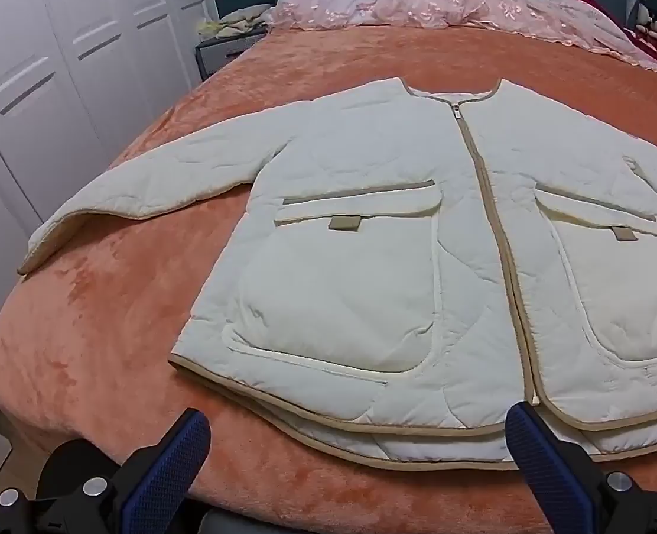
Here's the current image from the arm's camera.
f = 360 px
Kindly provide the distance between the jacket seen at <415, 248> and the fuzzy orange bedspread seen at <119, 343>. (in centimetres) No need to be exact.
26 cm
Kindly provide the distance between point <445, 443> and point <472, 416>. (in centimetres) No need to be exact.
2 cm
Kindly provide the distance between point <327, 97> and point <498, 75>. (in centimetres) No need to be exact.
40 cm
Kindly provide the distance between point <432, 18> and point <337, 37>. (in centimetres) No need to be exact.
37 cm
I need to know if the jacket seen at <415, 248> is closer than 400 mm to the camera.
yep
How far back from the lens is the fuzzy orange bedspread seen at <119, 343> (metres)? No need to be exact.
0.28 m
